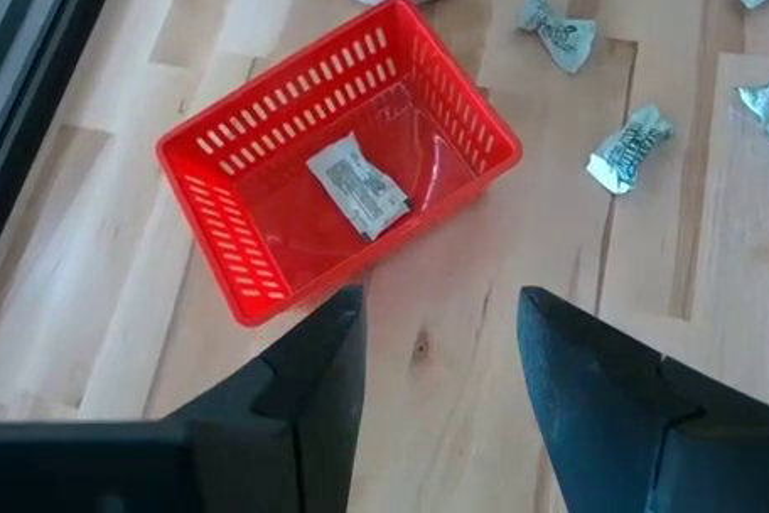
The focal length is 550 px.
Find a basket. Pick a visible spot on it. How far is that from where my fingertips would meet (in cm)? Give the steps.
Where the fingertips would meet: pixel (444, 310), depth ≈ 11.0 cm
Basket: pixel (360, 186), depth ≈ 30.6 cm
Forward = object depth − fingertip depth = 30.6 − 11.0 = 19.6 cm
Right of the fingertips ≈ -2.9 cm
Down from the fingertips ≈ -3.5 cm
Straight-line distance = √(forward² + right² + down²) = √(19.6² + (-2.9)² + (-3.5)²) = 20.1 cm
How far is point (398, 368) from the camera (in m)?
0.284
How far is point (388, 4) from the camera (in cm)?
28.2
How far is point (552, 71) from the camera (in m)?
0.319
